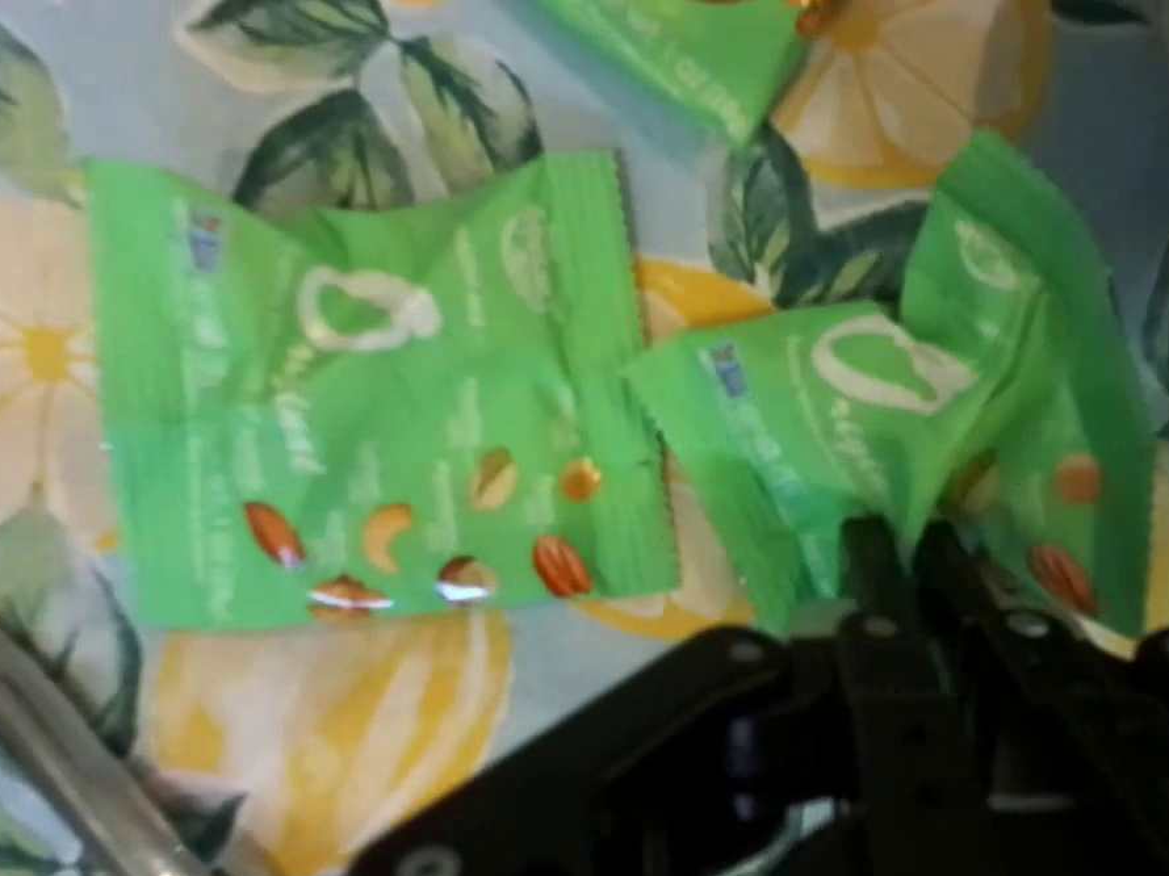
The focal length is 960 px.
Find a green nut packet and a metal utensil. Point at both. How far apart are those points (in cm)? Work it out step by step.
Green nut packet: at (859, 376), depth ≈ 16.4 cm
Metal utensil: at (70, 763), depth ≈ 18.8 cm
Difference in the image plane ≈ 16.7 cm
Depth difference = 18.8 - 16.4 = 2.4 cm
Straight-line distance = √(difference in the image plane² + depth difference²) = √(16.7² + 2.4²) = 16.9 cm
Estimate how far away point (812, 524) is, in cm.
16.7
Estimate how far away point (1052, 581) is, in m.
0.160
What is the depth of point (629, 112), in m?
0.186
